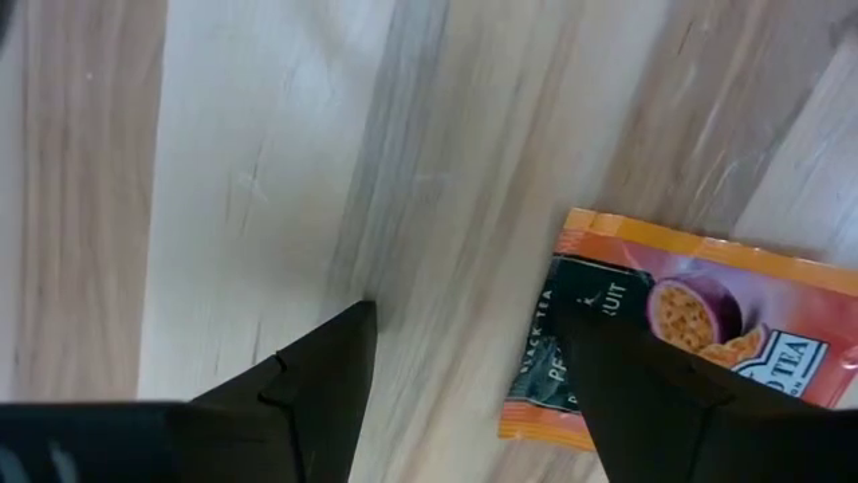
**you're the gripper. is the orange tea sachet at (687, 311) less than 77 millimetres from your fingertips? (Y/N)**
Y

